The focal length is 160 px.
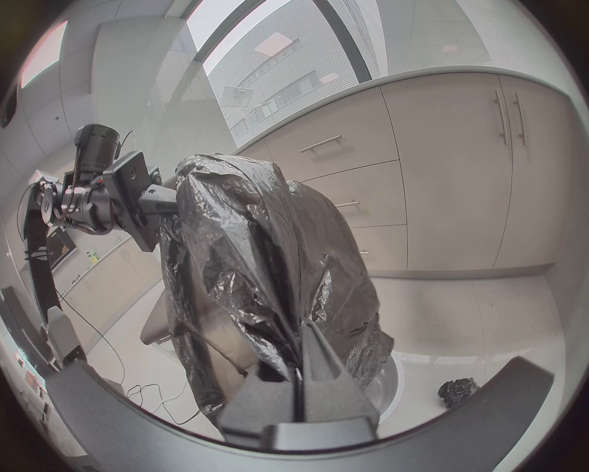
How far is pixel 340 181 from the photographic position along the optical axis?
1.731ft

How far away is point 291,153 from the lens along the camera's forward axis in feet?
1.814

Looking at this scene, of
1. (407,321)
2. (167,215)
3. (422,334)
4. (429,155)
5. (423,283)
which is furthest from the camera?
(423,283)

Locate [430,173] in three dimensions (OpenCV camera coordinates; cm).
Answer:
(39.8, -18.4, 35.9)

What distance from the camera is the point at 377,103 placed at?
0.330m

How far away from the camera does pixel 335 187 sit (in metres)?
0.549

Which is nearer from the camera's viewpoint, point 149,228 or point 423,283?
point 149,228

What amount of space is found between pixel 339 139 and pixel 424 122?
25.6cm

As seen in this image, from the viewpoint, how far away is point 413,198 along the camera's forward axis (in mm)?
428

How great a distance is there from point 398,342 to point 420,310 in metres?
0.167

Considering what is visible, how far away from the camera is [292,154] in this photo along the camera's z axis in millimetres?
552

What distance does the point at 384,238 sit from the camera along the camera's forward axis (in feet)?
1.836

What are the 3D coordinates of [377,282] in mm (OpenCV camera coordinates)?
(412, 230, 721)

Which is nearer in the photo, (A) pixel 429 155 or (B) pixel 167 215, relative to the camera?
(B) pixel 167 215

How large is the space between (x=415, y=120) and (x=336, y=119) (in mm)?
229

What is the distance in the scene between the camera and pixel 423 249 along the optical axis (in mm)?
493

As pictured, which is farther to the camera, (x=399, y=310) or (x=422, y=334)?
(x=399, y=310)

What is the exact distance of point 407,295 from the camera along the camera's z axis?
23.23 inches

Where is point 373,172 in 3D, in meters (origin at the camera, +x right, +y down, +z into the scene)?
(0.248, -0.201, 0.453)

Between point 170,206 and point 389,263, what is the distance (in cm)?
71.8

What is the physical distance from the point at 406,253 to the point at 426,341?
13.40 inches

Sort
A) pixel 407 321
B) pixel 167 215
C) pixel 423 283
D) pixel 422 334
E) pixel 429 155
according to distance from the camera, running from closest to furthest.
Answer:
pixel 167 215 → pixel 429 155 → pixel 422 334 → pixel 407 321 → pixel 423 283

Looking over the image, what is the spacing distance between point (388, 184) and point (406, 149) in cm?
11.9
